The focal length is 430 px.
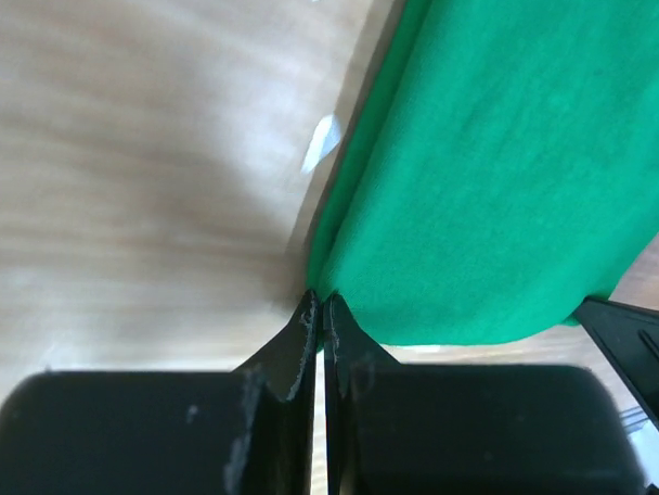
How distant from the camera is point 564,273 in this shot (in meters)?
0.227

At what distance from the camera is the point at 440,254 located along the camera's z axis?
169mm

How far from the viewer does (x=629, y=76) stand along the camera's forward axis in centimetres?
17.3

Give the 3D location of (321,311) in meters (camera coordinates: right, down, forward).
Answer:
(-0.003, 0.021, 0.141)

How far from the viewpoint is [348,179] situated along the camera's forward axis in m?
0.135

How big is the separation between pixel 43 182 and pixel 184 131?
0.033 m

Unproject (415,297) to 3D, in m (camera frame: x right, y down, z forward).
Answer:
(0.035, 0.021, 0.174)

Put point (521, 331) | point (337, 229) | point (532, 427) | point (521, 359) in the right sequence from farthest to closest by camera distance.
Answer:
point (521, 359) → point (521, 331) → point (337, 229) → point (532, 427)

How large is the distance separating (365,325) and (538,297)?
0.375 ft

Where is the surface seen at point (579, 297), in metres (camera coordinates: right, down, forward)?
(0.151, 0.030, 0.253)

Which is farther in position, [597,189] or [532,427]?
[597,189]

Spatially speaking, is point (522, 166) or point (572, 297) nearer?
point (522, 166)

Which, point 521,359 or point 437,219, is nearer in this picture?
point 437,219

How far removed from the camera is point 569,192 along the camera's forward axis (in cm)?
19.3

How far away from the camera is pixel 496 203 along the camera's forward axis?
0.566 ft

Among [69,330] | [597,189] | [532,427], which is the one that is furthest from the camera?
[597,189]

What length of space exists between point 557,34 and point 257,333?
0.148 m

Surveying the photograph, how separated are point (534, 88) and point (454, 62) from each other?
0.142 feet

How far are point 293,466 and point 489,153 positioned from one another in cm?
13.2

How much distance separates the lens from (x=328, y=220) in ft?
0.458

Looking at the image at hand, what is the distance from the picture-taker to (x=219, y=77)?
0.334 feet

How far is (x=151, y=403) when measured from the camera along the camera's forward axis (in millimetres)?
32

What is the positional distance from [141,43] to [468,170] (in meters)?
0.113
